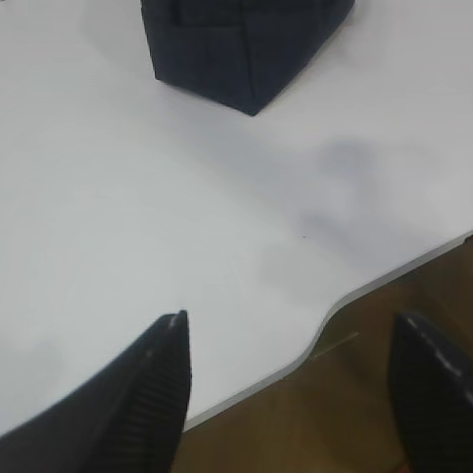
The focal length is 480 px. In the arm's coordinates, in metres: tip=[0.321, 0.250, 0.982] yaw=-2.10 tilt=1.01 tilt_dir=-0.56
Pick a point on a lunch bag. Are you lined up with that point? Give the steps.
Lunch bag: at (241, 49)
Going straight down, the gripper lands: below the picture
Gap right in the picture ~ -0.034 m
Gap up in the picture ~ 0.317 m
Picture right, in the arm's axes = (cos(yaw), sin(yaw)) = (cos(-2.10), sin(-2.10)) = (-0.505, -0.863)
Picture up, in the arm's axes = (-sin(yaw), cos(yaw)) = (0.863, -0.505)
Move = gap right * picture right + gap up * picture up = -0.034 * (-0.505, -0.863) + 0.317 * (0.863, -0.505) = (0.291, -0.131) m
Target = tip + move = (0.321, 0.250) + (0.291, -0.131) = (0.612, 0.119) m
Length of the move = sqrt(0.291**2 + (-0.131)**2) = 0.319 m
Lined up (within 0.02 m)? 0.319 >= 0.02, so no
